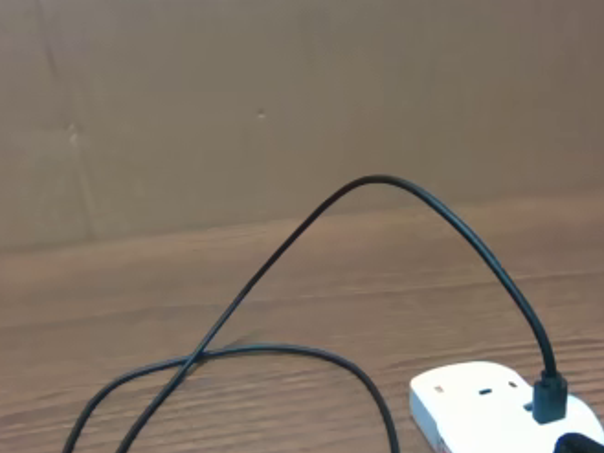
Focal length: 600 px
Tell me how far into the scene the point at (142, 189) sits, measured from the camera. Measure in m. ~0.617 m.
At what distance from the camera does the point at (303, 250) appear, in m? ~0.568 m.
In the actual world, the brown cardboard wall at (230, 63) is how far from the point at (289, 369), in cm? ~31.4 cm.
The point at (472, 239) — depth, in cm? ~27.1 cm.
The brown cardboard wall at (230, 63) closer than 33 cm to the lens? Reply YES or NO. NO.
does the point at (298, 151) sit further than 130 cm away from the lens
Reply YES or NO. NO.
